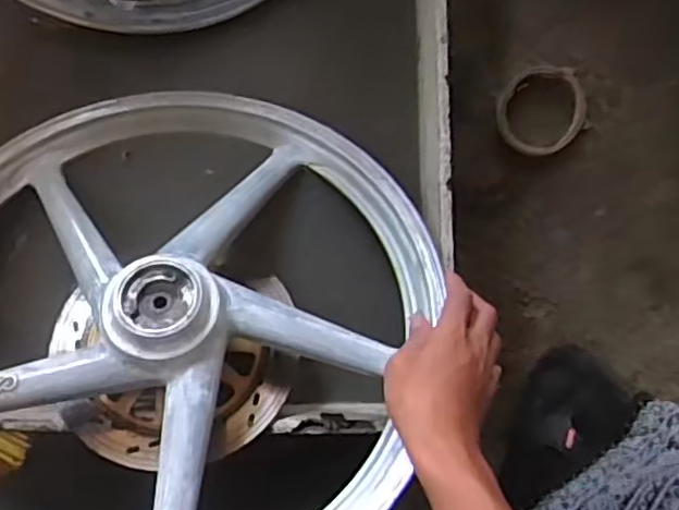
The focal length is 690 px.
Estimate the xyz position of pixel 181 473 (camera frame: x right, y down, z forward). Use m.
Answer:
(-0.112, 0.154, 0.479)

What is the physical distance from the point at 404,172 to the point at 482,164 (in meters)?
0.076

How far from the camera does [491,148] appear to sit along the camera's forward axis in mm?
674

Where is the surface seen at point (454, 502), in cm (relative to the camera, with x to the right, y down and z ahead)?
(6.8, 14.9, 42.1)

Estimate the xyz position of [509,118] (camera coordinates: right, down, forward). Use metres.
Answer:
(0.165, -0.133, 0.686)

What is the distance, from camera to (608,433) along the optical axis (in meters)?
0.649

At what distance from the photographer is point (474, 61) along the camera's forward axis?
2.268ft

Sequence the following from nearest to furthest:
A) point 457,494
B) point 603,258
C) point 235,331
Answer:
1. point 457,494
2. point 235,331
3. point 603,258

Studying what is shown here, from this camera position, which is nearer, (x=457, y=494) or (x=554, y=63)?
(x=457, y=494)

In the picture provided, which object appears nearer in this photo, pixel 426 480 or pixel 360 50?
pixel 426 480

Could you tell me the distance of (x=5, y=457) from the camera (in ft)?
2.143

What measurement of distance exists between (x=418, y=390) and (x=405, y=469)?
0.056m

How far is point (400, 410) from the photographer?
0.470 metres

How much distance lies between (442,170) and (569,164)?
180 millimetres

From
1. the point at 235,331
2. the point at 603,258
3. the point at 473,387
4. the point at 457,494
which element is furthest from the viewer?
the point at 603,258

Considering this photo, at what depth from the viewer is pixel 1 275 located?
720 millimetres

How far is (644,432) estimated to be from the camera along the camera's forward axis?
1.789 feet

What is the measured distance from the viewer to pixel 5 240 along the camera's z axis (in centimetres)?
72.7

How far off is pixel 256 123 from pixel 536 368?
1.142 feet

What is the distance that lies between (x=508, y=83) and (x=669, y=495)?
1.292ft

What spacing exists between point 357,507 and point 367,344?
0.388 ft

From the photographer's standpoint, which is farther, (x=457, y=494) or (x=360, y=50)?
(x=360, y=50)

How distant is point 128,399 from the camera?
55.7 centimetres
